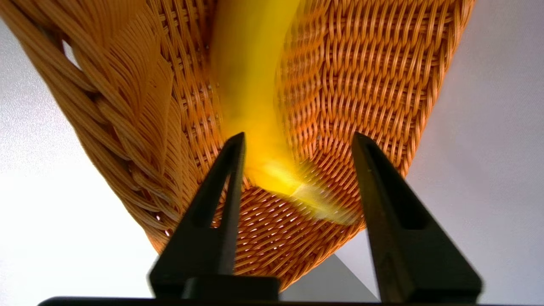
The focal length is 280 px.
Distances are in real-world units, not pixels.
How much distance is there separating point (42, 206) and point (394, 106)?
9.51 inches

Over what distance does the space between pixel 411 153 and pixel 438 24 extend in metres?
0.10

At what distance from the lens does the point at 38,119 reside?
0.450ft

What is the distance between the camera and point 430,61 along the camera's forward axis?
179 mm

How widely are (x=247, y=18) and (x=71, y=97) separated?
9.3 cm

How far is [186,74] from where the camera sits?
0.16m

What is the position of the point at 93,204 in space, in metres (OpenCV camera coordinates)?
(-0.119, 0.033, 0.180)

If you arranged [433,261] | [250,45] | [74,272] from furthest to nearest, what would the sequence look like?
1. [74,272]
2. [250,45]
3. [433,261]

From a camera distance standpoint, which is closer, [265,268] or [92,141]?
[92,141]

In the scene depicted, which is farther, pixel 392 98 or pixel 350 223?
pixel 350 223

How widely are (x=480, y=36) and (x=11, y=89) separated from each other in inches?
10.01

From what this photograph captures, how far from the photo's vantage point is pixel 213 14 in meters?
0.15

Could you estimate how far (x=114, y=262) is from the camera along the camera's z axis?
0.711 feet

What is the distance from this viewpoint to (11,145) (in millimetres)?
136

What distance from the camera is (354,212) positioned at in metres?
0.25

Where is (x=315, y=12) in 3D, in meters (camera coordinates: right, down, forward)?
(0.029, -0.099, 0.191)

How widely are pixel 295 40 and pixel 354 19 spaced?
0.04 m

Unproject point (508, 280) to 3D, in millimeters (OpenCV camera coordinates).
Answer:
(210, 113, 245)

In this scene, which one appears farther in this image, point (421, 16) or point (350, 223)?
point (350, 223)

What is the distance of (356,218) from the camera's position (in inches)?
9.68

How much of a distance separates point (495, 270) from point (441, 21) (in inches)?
8.96

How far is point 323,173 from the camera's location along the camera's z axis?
0.27m

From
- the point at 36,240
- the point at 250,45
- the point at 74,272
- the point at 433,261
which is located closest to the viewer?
the point at 433,261
